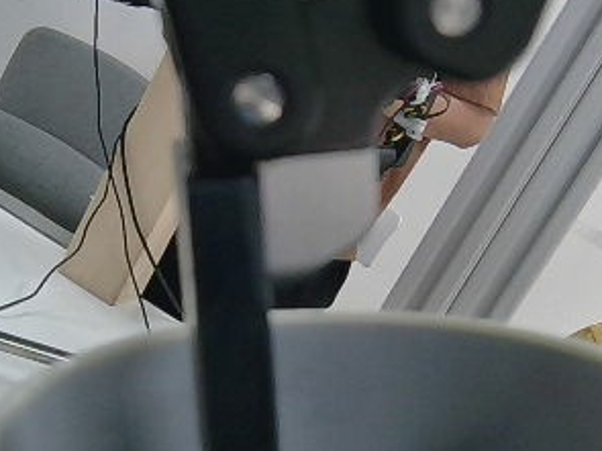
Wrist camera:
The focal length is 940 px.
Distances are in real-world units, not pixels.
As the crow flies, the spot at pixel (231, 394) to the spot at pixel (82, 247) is 1.166 m.
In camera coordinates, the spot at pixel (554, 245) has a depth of 0.492 m.
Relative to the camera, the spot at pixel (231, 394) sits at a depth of 0.103 m.
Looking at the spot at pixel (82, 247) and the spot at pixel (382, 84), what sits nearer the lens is the spot at pixel (382, 84).
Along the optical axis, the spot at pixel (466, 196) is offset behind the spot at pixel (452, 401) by 0.342 m.
